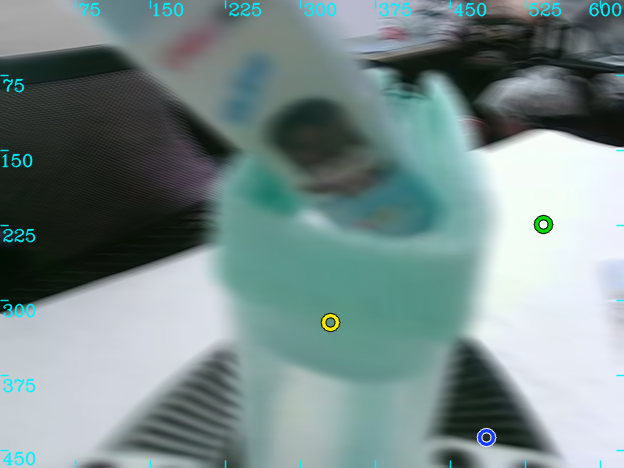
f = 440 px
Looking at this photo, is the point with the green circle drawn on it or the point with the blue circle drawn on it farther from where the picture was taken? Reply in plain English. The point with the green circle drawn on it lies farther out.
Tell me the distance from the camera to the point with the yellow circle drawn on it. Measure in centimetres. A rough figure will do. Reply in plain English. Roughly 10 cm.
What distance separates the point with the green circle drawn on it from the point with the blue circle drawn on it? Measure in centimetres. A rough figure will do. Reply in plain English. Somewhere around 41 cm.
